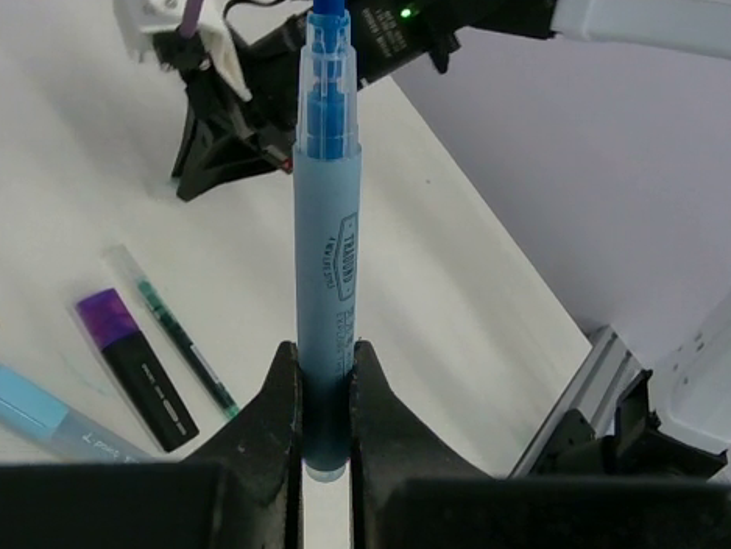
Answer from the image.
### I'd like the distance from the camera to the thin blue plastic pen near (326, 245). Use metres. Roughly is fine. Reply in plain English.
Somewhere near 0.10 m.

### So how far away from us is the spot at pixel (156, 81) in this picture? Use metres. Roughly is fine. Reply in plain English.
0.51 m, roughly.

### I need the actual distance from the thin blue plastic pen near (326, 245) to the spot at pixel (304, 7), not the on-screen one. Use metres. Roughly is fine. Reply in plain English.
Around 0.72 m, point to point.

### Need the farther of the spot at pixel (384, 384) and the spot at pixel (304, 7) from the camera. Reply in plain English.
The spot at pixel (304, 7) is further.

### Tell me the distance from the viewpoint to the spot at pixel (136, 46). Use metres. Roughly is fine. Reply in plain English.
I'd say 0.28 m.

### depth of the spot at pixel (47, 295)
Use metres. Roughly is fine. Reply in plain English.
Approximately 0.35 m.

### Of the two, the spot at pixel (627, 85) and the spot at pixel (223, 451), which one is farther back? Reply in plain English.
Looks like the spot at pixel (627, 85).

